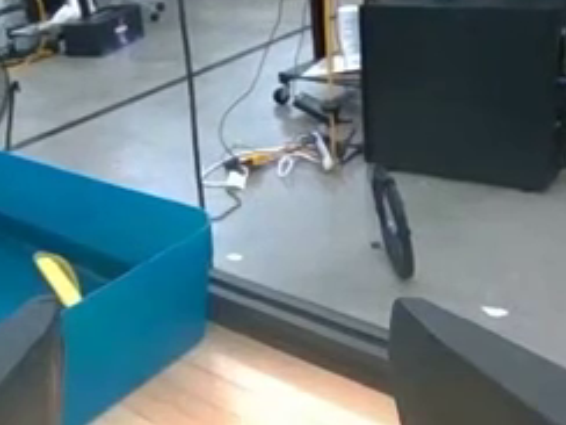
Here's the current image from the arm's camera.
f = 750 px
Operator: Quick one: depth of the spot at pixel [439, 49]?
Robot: Depth: 2.38 m.
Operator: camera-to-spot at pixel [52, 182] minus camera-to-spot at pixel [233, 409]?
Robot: Approximately 0.12 m.
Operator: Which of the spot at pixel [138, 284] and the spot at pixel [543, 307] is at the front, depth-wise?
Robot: The spot at pixel [138, 284] is in front.
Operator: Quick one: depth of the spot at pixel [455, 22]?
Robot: That's 2.31 m.
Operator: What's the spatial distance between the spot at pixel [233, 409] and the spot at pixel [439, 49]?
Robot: approx 2.17 m
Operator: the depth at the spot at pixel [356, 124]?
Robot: About 3.02 m from the camera.
